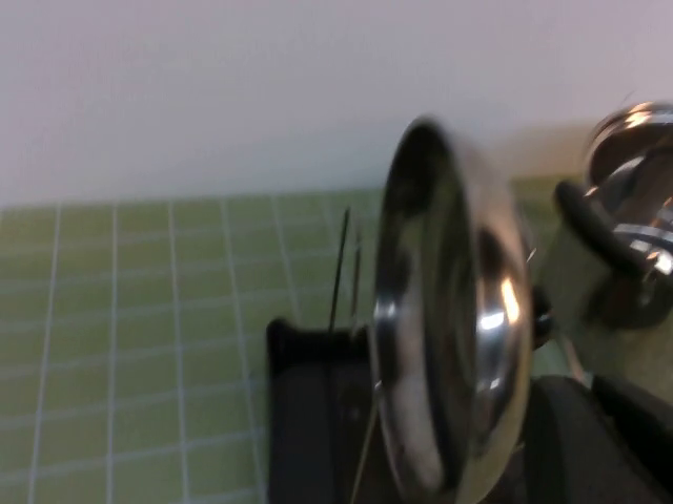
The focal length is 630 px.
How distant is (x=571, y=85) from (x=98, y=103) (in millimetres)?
431

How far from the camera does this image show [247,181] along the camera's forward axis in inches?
24.62

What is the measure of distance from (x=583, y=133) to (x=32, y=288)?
21.56 inches

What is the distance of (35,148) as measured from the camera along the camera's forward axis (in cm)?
55.7

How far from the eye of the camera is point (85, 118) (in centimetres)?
54.4

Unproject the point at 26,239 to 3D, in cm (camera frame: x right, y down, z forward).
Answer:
(-27.5, -1.9, 57.6)

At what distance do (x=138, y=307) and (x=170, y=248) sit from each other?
72 millimetres

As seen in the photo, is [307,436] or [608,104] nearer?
[307,436]

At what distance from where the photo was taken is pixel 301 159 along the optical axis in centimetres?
61.7

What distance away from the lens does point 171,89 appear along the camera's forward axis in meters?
0.537

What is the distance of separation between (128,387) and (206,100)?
9.80 inches

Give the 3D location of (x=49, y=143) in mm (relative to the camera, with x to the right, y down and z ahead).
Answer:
(-245, -102, 556)

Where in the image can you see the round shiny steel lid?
[451, 314]

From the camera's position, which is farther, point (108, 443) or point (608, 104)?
point (608, 104)

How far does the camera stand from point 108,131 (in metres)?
0.557

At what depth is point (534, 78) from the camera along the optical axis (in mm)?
594

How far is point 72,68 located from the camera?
0.509 m
